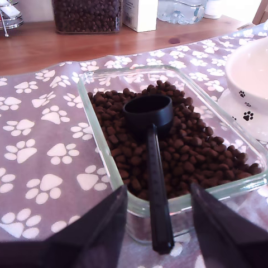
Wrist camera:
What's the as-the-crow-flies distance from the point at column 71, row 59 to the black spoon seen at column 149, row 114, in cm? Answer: 29.5 cm.
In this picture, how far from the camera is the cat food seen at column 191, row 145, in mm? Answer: 223 mm.
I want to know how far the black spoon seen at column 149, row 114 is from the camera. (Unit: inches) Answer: 8.2 in.
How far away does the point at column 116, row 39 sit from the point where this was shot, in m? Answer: 0.551 m.
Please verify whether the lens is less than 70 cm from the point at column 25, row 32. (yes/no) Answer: Yes.
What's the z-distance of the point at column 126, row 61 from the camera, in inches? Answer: 17.7 in.
